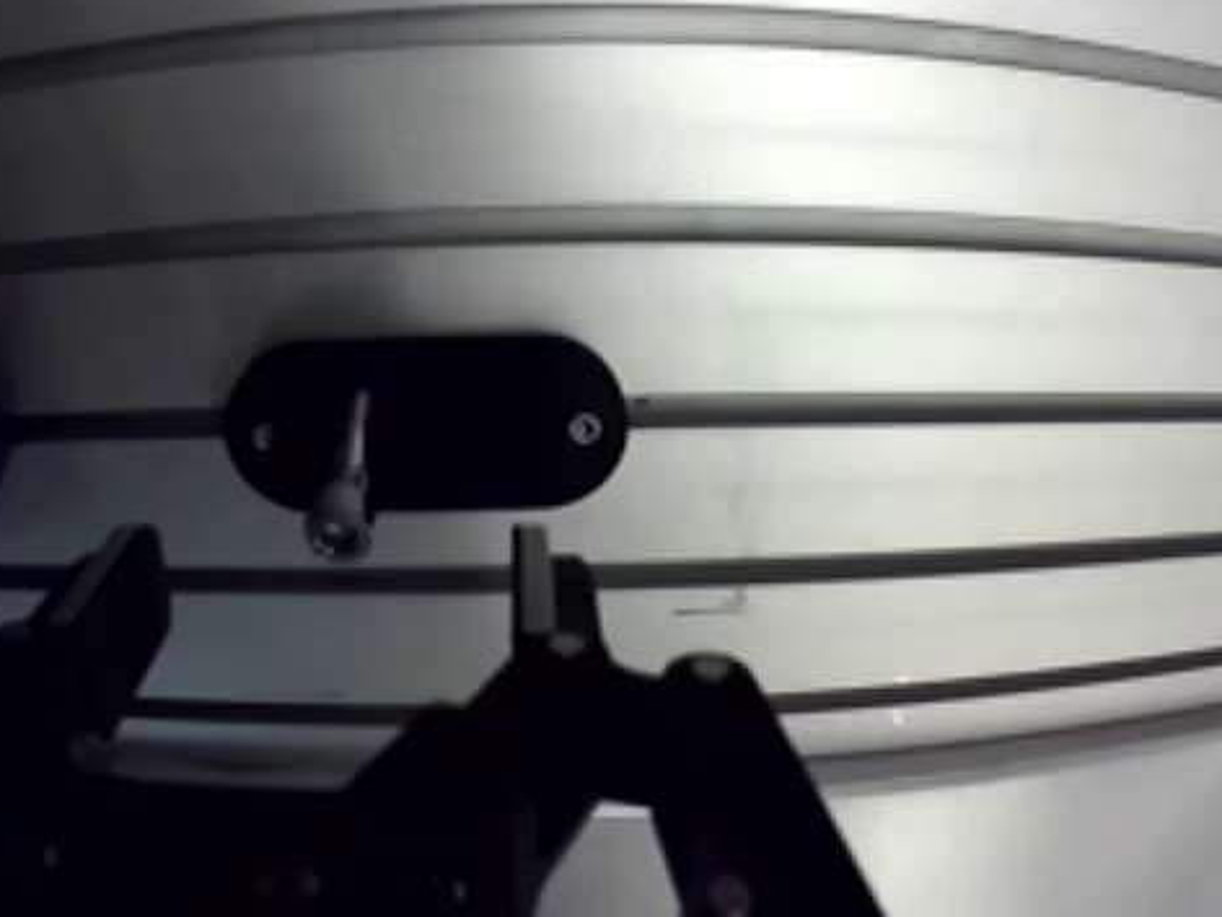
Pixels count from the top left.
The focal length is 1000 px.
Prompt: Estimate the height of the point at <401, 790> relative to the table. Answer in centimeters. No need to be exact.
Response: 17

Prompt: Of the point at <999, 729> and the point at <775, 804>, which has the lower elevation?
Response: point at <999, 729>

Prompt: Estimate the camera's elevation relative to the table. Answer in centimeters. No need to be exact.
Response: 24

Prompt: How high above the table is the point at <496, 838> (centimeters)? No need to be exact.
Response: 18

